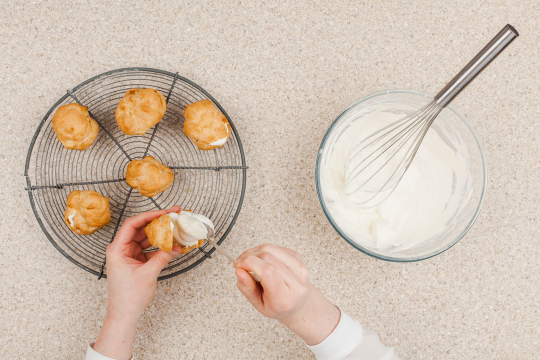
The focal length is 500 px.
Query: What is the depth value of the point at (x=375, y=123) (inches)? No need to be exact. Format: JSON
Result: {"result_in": 25}
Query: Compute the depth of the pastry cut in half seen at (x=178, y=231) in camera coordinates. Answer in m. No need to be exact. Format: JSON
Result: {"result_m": 0.59}
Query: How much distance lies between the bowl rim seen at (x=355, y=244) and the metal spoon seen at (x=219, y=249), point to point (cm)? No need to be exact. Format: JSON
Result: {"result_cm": 16}
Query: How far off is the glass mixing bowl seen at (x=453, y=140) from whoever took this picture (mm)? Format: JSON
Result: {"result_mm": 627}
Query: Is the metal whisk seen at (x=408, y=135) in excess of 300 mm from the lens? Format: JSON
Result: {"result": true}
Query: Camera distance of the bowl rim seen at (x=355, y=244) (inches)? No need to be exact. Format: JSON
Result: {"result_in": 24}
